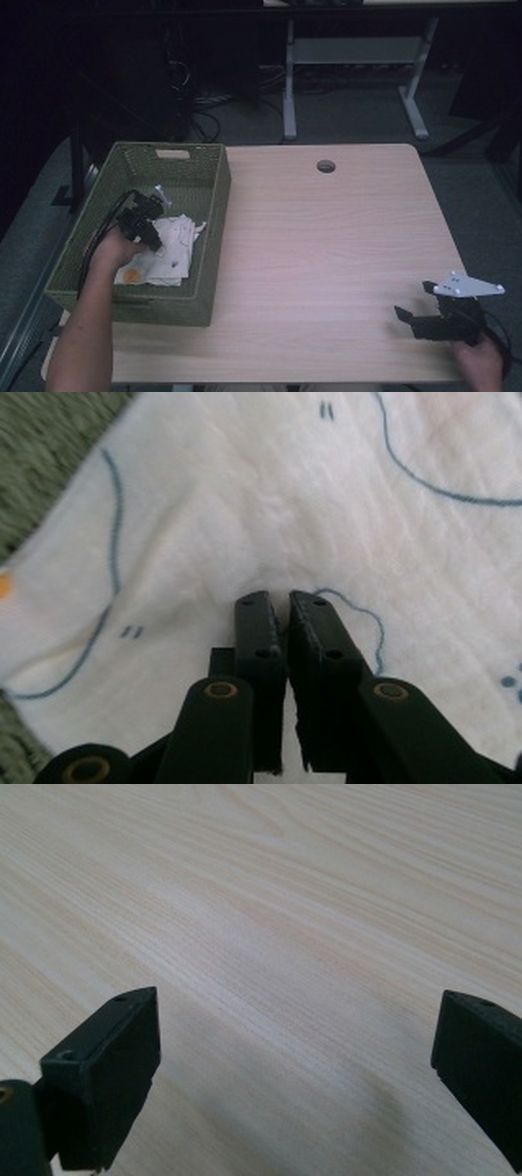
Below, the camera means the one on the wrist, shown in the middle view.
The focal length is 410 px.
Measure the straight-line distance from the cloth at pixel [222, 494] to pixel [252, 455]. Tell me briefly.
About 11 mm, straight-line.
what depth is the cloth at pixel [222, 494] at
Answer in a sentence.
I'd estimate 95 mm.
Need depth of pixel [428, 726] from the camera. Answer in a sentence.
It's roughly 63 mm from the lens.
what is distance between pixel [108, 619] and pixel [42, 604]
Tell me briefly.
About 16 mm.
